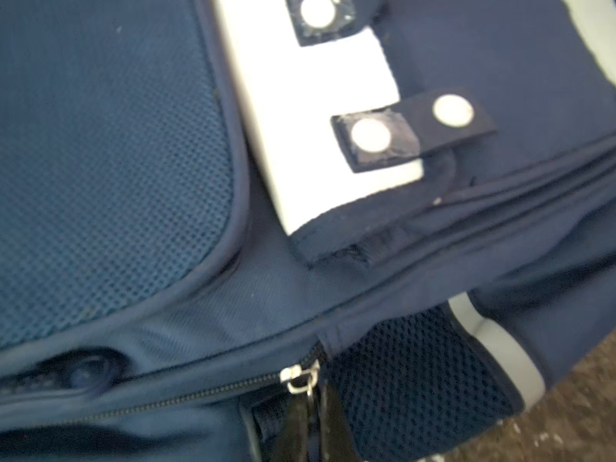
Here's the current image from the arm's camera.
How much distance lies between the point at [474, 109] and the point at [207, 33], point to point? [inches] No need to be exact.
3
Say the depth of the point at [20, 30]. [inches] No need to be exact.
3
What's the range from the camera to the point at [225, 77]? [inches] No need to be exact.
3
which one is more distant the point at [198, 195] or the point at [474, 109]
point at [474, 109]
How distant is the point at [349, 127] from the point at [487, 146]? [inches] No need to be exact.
2
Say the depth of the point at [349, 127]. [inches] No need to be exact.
3
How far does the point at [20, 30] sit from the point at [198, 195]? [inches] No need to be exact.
3
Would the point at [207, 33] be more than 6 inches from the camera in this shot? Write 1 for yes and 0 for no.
0
